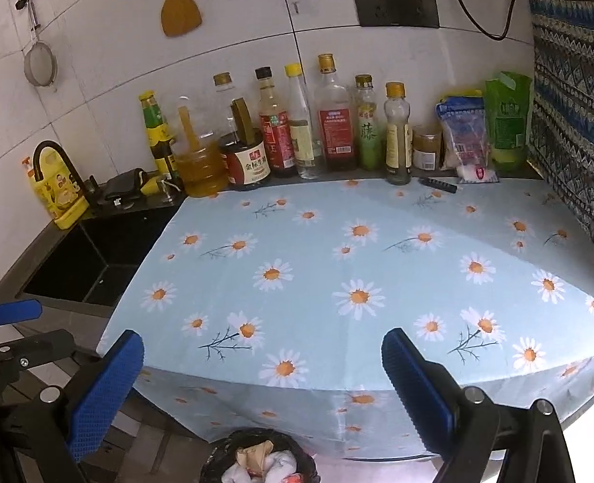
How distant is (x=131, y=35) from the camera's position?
50.2 cm

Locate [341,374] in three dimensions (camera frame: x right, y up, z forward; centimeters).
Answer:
(5.1, -14.4, 29.8)

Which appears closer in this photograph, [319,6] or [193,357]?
[193,357]

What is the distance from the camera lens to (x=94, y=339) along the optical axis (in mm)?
375

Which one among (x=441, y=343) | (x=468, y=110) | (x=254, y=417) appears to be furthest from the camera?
(x=468, y=110)

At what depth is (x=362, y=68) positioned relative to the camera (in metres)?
0.532

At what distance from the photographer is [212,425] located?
0.529 metres

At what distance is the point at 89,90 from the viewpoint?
1.943 ft

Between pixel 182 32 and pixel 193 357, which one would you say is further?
pixel 182 32

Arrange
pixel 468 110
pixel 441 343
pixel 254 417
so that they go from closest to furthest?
pixel 441 343 < pixel 254 417 < pixel 468 110

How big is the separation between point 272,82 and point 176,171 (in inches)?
12.54

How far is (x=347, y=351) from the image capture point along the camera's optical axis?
0.319 metres

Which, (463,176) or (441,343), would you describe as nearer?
(441,343)

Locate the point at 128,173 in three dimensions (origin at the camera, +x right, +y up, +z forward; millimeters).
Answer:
(-477, 202, 735)

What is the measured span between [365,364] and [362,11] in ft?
2.018

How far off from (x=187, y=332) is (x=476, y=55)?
766 millimetres

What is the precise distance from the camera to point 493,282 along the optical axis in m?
0.349

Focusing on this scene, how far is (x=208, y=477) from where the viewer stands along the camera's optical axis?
46.5cm

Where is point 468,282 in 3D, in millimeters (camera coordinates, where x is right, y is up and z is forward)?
(241, -54, 359)

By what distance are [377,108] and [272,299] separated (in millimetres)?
456

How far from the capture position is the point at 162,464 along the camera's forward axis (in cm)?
85.3

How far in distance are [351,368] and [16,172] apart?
94.8cm

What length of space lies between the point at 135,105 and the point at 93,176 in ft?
0.863
